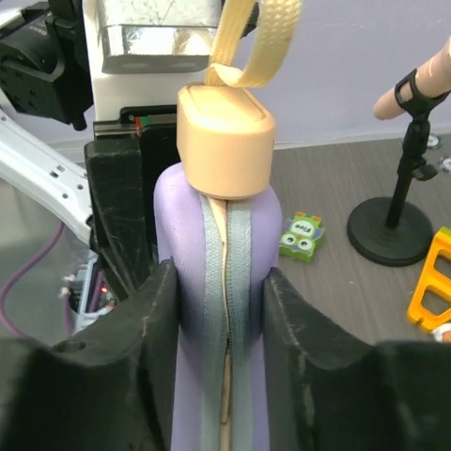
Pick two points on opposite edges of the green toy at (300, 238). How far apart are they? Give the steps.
Actual span ~ 6.6 cm
Opposite edges: (294, 259), (309, 216)
Apparent span = sqrt((309 - 294)**2 + (259 - 216)**2) = 46 px
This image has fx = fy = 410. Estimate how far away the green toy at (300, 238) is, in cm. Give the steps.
Distance = focal length * actual span / apparent span = 410 * 6.6 / 46 = 58.8 cm
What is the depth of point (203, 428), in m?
0.128
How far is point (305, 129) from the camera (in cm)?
73.7
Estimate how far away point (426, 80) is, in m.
0.374
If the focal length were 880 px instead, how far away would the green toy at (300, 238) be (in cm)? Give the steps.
Distance = focal length * actual span / apparent span = 880 * 6.6 / 46 = 126.3 cm
